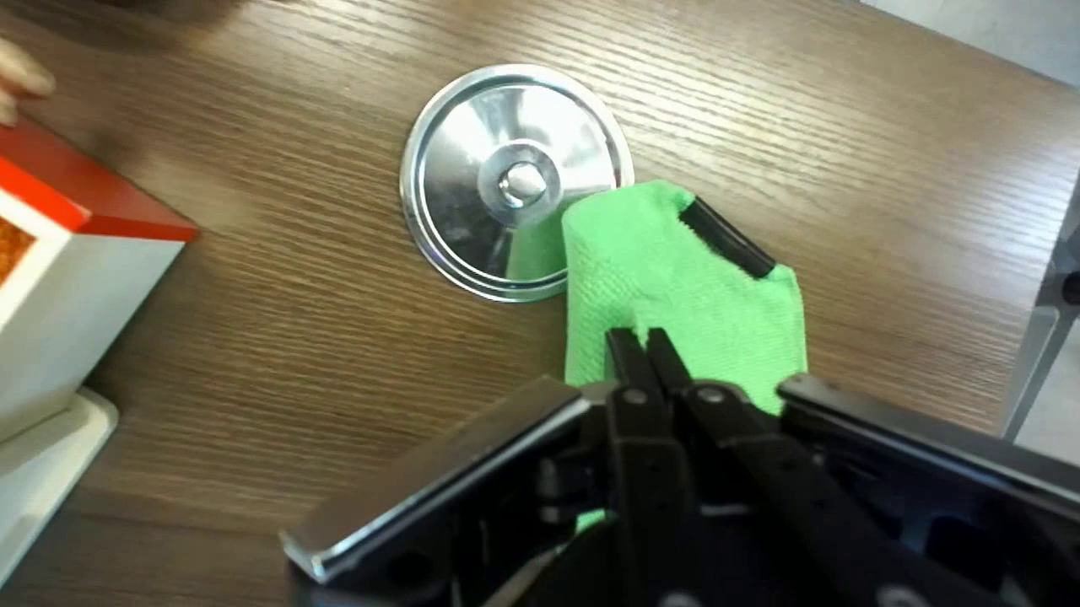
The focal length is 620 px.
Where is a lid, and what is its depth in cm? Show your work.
Location: (456, 194)
Edge pixels: (445, 276), (571, 78)
Size in the image = sqrt((571 - 445)**2 + (276 - 78)**2) = 235 px
True size ~ 10.3 cm
Depth = focal length * true size / size in the image = 620 * 10.3 / 235 = 27.2 cm
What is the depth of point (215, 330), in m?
0.265
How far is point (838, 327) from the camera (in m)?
0.315
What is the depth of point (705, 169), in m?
0.291
